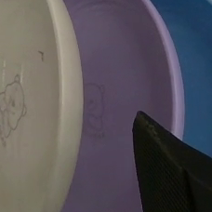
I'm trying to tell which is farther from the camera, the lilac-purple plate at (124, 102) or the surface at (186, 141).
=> The surface at (186, 141)
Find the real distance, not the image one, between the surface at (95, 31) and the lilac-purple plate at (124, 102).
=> 56 mm
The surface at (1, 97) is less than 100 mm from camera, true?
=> No
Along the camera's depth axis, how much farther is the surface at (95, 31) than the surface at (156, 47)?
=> 56 mm
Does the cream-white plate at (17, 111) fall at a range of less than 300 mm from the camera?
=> Yes
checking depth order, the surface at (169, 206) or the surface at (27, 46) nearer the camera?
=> The surface at (169, 206)
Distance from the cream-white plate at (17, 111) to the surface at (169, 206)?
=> 131 mm
